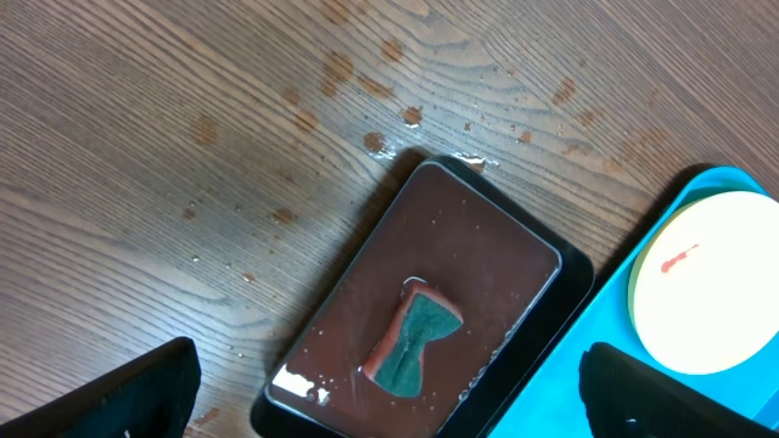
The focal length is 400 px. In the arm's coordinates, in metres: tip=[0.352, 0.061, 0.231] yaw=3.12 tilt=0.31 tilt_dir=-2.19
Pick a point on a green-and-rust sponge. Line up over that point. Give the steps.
Green-and-rust sponge: at (429, 318)
Where the gripper would land: (338, 203)
Gap right in the image ≈ 0.072 m
Gap up in the image ≈ -0.093 m
Image right, in the arm's axes = (cos(yaw), sin(yaw)) = (cos(3.12), sin(3.12)) = (-1.000, 0.022)
Image up, in the arm's axes = (-sin(yaw), cos(yaw)) = (-0.022, -1.000)
Move = gap right × image right + gap up × image up = 0.072 × (-1.000, 0.022) + (-0.093) × (-0.022, -1.000) = (-0.070, 0.095) m
New position = tip + move = (0.352, 0.061) + (-0.070, 0.095) = (0.282, 0.156) m
Distance to move = √((-0.070)² + 0.095²) = 0.118 m
Lined up before the move (within 0.02 m)? 0.118 ≥ 0.02, so no
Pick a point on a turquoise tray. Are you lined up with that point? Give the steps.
Turquoise tray: at (544, 414)
Where the gripper would land: (338, 203)
Gap right in the image ≈ 0.205 m
Gap up in the image ≈ -0.221 m
Image right, in the arm's axes = (cos(yaw), sin(yaw)) = (cos(3.12), sin(3.12)) = (-1.000, 0.022)
Image up, in the arm's axes = (-sin(yaw), cos(yaw)) = (-0.022, -1.000)
Move = gap right × image right + gap up × image up = 0.205 × (-1.000, 0.022) + (-0.221) × (-0.022, -1.000) = (-0.200, 0.226) m
New position = tip + move = (0.352, 0.061) + (-0.200, 0.226) = (0.152, 0.287) m
Distance to move = √((-0.200)² + 0.226²) = 0.302 m
Lined up (within 0.02 m)? 0.302 ≥ 0.02, so no
